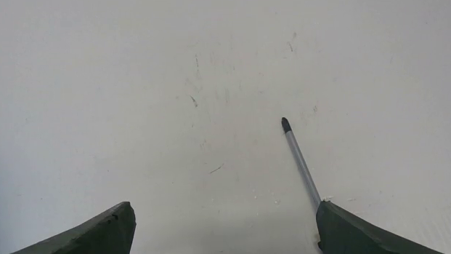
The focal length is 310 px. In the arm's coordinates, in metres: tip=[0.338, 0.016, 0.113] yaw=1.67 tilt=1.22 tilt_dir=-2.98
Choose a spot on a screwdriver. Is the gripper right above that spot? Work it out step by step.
Screwdriver: at (301, 159)
Spot straight below the gripper: (248, 236)
Gap right in the picture ≈ 0.043 m
Gap up in the picture ≈ 0.059 m
Picture right, in the arm's axes = (cos(yaw), sin(yaw)) = (cos(1.67), sin(1.67)) = (-0.099, 0.995)
Picture up, in the arm's axes = (-sin(yaw), cos(yaw)) = (-0.995, -0.099)
Move = gap right × picture right + gap up × picture up = 0.043 × (-0.099, 0.995) + 0.059 × (-0.995, -0.099) = (-0.063, 0.037) m
New position = tip + move = (0.338, 0.016) + (-0.063, 0.037) = (0.275, 0.053) m
Distance to move = √((-0.063)² + 0.037²) = 0.073 m
Lined up (within 0.02 m)? 0.073 ≥ 0.02, so no
